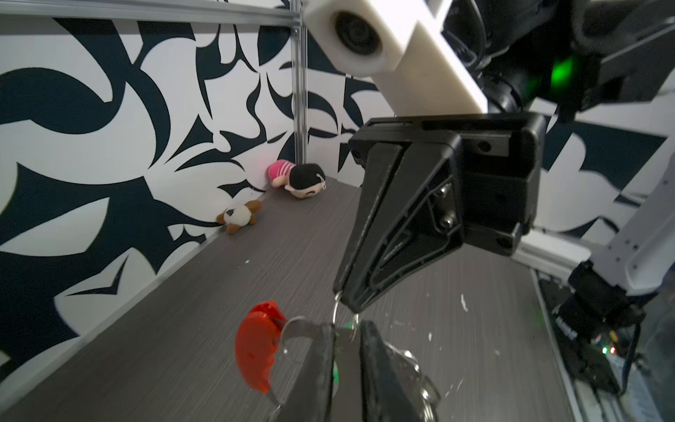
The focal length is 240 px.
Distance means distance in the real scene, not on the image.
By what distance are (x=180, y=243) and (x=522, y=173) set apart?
0.609 meters

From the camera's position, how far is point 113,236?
394 millimetres

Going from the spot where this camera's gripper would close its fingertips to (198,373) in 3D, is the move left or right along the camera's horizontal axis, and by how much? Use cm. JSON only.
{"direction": "left", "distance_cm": 21.9}

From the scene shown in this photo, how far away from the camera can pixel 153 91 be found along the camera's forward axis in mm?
395

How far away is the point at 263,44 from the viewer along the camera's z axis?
58.7 cm

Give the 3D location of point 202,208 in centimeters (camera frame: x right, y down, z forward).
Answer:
(-33.5, 1.3, 54.8)

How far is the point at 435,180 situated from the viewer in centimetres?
11.3

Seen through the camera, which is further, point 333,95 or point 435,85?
point 333,95

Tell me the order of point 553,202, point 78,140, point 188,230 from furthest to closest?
point 553,202, point 188,230, point 78,140

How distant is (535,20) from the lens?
0.138 meters

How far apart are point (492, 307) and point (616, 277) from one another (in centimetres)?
19.4

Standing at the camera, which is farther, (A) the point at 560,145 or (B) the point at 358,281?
(A) the point at 560,145

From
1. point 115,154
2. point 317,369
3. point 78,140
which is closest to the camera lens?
point 317,369

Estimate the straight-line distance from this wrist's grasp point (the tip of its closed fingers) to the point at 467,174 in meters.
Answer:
0.095

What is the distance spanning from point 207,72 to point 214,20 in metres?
0.089

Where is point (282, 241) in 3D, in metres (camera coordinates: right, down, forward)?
(-0.152, 0.089, 0.566)

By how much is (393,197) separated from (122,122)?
1.529 feet

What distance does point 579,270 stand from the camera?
0.409 meters

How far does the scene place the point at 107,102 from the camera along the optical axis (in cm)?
34.5

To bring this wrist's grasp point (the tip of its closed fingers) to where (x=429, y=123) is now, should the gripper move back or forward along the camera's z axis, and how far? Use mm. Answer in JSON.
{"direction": "forward", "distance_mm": 36}

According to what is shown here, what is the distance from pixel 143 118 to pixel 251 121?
0.257 metres

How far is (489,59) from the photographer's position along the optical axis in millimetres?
151

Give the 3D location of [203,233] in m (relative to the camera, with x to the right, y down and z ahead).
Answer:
(-0.344, 0.072, 0.567)

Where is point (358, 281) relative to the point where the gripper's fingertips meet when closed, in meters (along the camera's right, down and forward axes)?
(0.006, -0.017, 0.012)

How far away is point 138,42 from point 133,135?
13.2cm

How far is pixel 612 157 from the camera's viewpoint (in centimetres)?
56.3

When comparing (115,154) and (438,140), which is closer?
(438,140)
